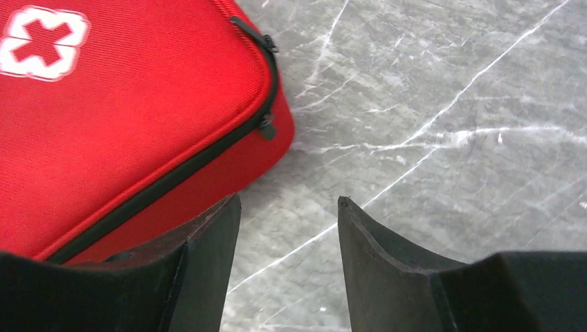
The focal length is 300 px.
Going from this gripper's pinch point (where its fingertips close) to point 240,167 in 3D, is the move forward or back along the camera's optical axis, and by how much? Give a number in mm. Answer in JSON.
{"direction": "forward", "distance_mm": 57}

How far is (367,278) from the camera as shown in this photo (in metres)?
0.083

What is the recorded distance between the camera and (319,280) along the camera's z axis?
0.237 m

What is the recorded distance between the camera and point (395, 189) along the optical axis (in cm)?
25.0

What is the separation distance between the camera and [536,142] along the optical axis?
0.248 metres

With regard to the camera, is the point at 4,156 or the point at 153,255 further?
the point at 4,156

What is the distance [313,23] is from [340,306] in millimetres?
260

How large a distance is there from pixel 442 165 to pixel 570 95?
0.128m

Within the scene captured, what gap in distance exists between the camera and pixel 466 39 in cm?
27.7

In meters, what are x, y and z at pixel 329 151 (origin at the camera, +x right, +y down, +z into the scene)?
(0.026, -0.011, 0.263)

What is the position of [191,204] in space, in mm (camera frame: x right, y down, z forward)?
(-72, 27, 200)

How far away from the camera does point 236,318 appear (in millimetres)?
236

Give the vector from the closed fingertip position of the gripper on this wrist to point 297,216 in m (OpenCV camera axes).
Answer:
(0.005, 0.024, 0.103)

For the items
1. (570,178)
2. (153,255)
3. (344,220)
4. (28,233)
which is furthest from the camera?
(570,178)

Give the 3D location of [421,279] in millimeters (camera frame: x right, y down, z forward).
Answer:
(19, 18, 46)

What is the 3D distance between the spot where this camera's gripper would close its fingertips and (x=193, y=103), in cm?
7.9

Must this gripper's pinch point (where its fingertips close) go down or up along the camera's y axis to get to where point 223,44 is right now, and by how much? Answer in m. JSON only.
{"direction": "up", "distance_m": 0.091}

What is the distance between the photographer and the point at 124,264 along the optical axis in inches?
2.52

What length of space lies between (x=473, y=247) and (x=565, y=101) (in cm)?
15.1

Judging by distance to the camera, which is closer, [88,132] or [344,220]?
[344,220]

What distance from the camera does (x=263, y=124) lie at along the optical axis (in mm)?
181

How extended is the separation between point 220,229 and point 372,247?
5.8 centimetres

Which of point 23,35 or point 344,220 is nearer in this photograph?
point 344,220

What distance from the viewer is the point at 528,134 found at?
250mm

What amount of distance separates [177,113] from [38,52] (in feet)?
0.356

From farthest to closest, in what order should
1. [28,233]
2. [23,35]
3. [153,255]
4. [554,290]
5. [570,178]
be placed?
[570,178] → [23,35] → [28,233] → [153,255] → [554,290]

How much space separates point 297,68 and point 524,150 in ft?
0.683
